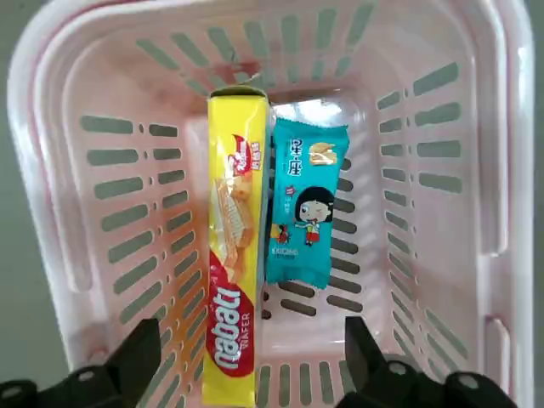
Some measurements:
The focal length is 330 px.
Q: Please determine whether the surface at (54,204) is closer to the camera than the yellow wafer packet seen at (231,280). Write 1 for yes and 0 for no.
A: 1
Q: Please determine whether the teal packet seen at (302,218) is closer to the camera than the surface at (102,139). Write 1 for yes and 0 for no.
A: 0
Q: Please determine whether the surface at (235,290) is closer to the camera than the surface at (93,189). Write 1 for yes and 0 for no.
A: 0
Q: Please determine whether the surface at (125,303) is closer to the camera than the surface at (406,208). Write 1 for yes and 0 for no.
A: 1
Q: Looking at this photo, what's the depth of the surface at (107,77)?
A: Approx. 6.3 inches
